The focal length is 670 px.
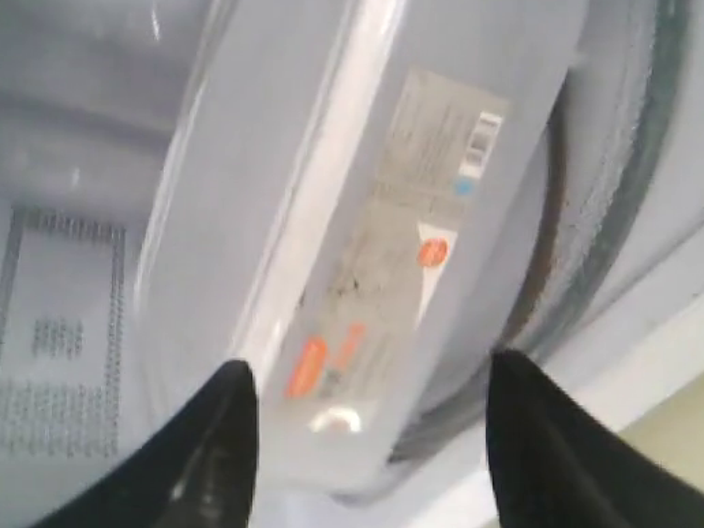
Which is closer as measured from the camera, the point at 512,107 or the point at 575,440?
the point at 575,440

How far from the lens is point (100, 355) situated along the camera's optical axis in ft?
1.025

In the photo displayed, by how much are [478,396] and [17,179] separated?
0.261 metres

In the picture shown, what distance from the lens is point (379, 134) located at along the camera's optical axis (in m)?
0.140

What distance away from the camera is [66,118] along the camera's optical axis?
357 millimetres

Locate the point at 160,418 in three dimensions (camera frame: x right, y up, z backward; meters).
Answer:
(-0.083, -0.067, -0.301)

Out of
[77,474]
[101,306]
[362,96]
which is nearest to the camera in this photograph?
[362,96]

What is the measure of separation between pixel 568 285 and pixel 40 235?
0.873 feet

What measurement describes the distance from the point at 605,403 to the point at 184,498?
13.2cm

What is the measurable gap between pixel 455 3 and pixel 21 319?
0.249 meters

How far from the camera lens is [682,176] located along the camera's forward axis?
0.160m

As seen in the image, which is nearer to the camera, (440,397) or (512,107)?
(512,107)

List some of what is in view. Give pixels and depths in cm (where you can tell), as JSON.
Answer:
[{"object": "white plastic container", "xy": [385, 157], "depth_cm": 14.2}, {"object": "glass turntable", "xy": [616, 198]}]

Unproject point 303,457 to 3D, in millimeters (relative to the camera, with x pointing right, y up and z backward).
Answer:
(-11, -45, -159)

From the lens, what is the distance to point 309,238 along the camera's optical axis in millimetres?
144

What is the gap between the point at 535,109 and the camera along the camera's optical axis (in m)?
0.156

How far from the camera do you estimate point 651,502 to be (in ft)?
0.238

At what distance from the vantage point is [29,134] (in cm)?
34.9
